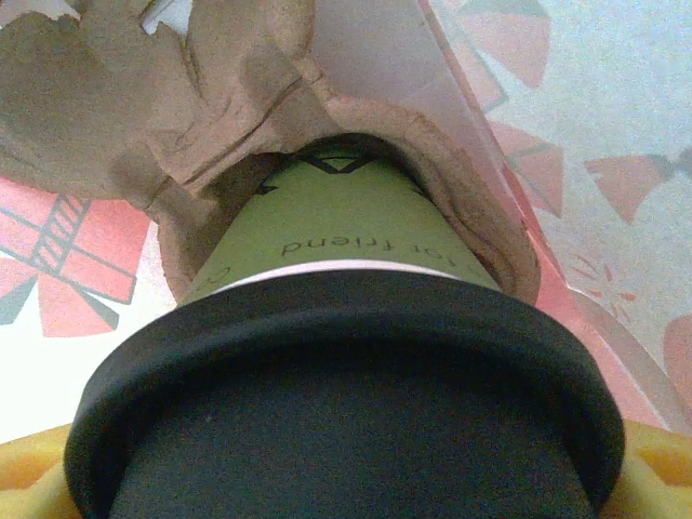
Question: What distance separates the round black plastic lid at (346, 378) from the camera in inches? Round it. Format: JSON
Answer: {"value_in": 2}

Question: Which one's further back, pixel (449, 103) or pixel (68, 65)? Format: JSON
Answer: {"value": "pixel (449, 103)"}

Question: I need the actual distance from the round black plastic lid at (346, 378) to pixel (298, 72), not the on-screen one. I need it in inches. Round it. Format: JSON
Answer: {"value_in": 4}

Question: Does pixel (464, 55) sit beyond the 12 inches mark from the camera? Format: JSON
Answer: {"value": false}

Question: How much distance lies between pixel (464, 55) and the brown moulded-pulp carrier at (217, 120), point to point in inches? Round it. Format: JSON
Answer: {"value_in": 3}

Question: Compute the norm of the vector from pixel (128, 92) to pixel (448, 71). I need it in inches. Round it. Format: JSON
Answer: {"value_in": 4}

